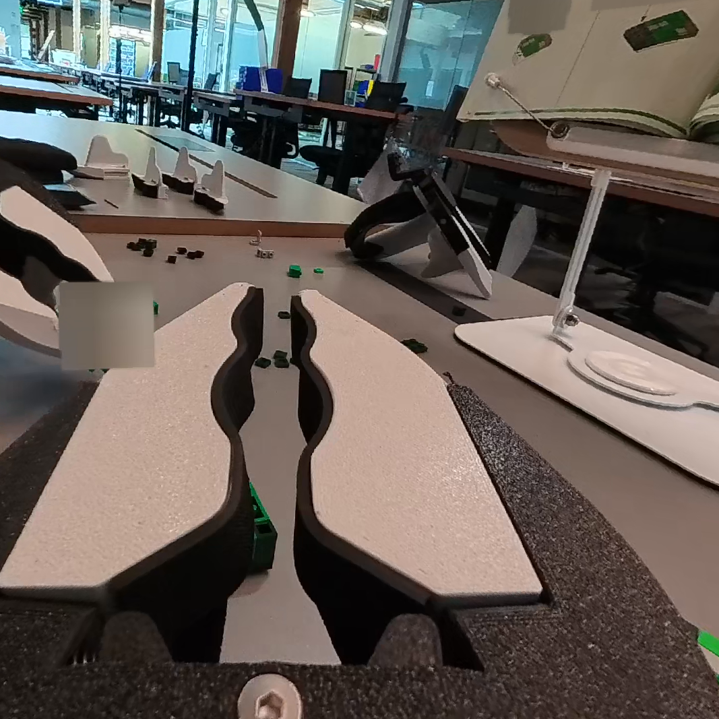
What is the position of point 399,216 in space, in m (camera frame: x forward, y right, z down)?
(0.597, 0.037, -0.157)

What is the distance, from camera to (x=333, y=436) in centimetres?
8.5

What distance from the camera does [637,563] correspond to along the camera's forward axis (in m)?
0.074

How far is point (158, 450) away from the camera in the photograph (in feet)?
0.254

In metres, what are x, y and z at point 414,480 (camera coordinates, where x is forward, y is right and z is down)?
(0.080, 0.007, 0.017)

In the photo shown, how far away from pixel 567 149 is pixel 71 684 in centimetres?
43.1

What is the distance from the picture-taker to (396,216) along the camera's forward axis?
0.597m

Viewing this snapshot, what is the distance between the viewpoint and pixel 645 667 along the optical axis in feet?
0.209

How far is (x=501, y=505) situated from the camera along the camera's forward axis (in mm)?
79

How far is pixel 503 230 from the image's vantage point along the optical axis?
252.0 centimetres

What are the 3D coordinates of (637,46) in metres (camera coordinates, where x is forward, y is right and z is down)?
(0.369, 0.171, -0.201)

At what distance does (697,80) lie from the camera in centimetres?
35.3

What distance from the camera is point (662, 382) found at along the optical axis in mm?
436
